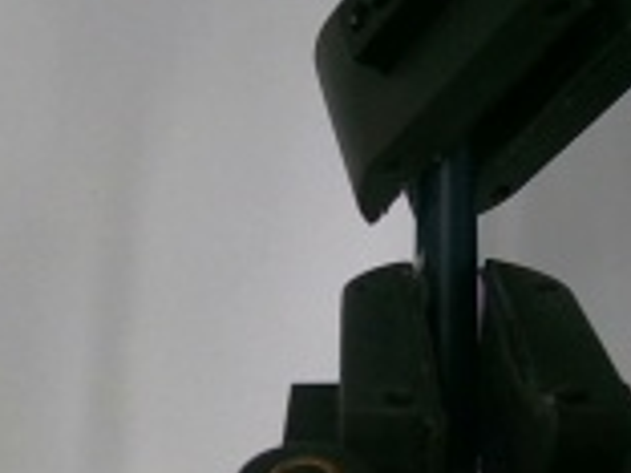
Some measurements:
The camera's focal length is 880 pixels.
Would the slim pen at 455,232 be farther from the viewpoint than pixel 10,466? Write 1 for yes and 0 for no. 0
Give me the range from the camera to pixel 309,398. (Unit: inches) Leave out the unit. 3.6
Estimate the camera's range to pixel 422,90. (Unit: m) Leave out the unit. 0.096
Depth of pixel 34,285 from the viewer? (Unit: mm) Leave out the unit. 212
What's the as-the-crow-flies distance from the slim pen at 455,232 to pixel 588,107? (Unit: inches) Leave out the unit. 1.0
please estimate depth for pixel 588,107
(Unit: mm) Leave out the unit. 106
